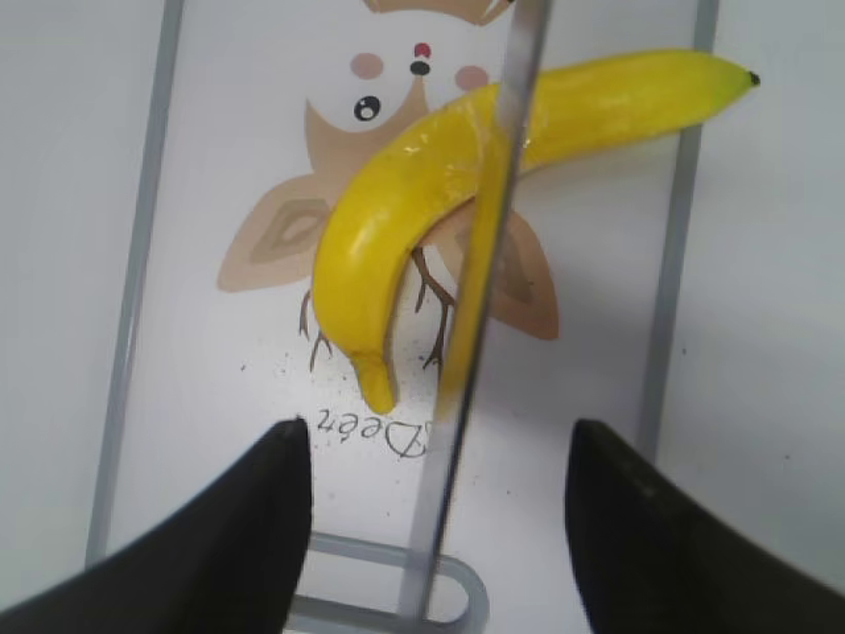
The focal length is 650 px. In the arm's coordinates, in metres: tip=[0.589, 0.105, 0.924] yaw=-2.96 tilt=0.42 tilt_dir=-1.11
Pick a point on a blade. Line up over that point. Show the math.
Blade: pixel (482, 304)
Spot straight below the gripper: (475, 394)
Error right in the image ~ 0.003 m
Error up in the image ~ 0.036 m
Image right, in the arm's axes = (cos(yaw), sin(yaw)) = (cos(-2.96), sin(-2.96)) = (-0.984, -0.181)
Image up, in the arm's axes = (-sin(yaw), cos(yaw)) = (0.181, -0.984)
Move = error right * image right + error up * image up = 0.003 * (-0.984, -0.181) + 0.036 * (0.181, -0.984) = (0.004, -0.036) m
Target = tip + move = (0.589, 0.105) + (0.004, -0.036) = (0.593, 0.069) m
Length of the move = sqrt(0.004**2 + (-0.036)**2) = 0.036 m
Already lined up (within 0.02 m)? 0.036 >= 0.02, so no
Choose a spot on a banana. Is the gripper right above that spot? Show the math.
Banana: pixel (396, 225)
Spot straight below the gripper: (475, 394)
Error right in the image ~ -0.027 m
Error up in the image ~ 0.064 m
Image right, in the arm's axes = (cos(yaw), sin(yaw)) = (cos(-2.96), sin(-2.96)) = (-0.984, -0.181)
Image up, in the arm's axes = (-sin(yaw), cos(yaw)) = (0.181, -0.984)
Move = error right * image right + error up * image up = -0.027 * (-0.984, -0.181) + 0.064 * (0.181, -0.984) = (0.038, -0.058) m
Target = tip + move = (0.589, 0.105) + (0.038, -0.058) = (0.627, 0.047) m
Length of the move = sqrt(0.038**2 + (-0.058)**2) = 0.069 m
Lined up (within 0.02 m)? 0.069 >= 0.02, so no
